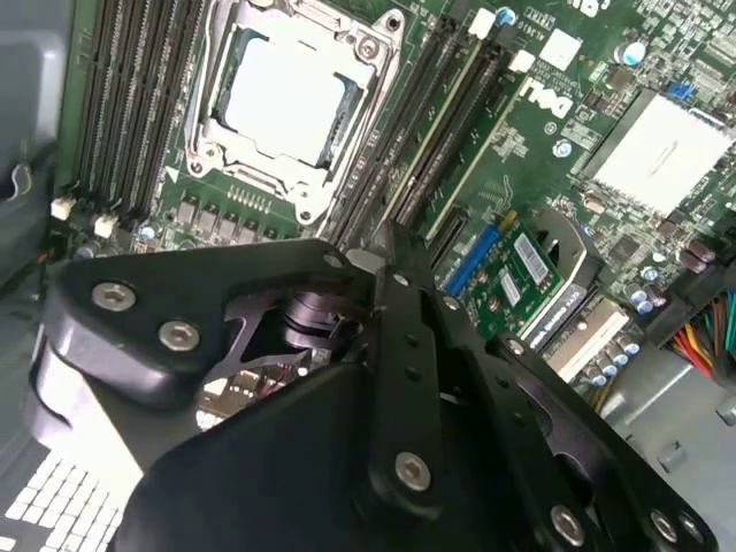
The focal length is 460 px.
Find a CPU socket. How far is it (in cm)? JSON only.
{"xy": [290, 97], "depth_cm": 19.2}
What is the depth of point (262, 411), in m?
0.07
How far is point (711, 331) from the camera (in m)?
0.22
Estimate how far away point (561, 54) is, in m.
0.19
